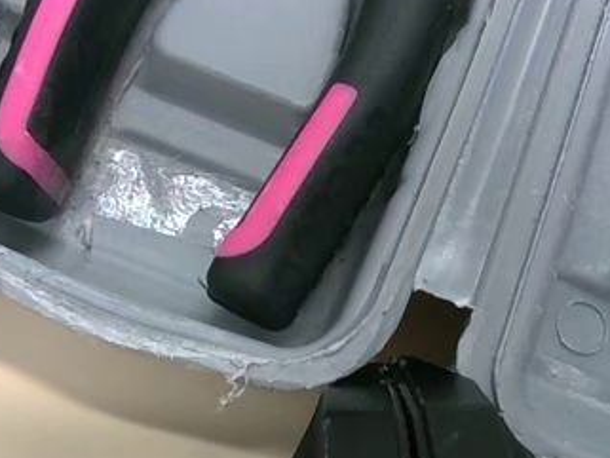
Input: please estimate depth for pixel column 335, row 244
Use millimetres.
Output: Roughly 94 mm from the viewpoint.
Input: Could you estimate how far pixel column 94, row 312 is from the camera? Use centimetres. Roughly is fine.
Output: About 8 cm from the camera.
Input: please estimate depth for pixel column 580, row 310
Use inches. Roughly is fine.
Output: Around 4 in.
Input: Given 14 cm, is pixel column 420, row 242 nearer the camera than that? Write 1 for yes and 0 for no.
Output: 1
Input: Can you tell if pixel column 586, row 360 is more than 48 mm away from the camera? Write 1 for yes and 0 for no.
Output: 1
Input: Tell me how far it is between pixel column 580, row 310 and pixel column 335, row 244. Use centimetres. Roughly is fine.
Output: About 4 cm, straight-line.
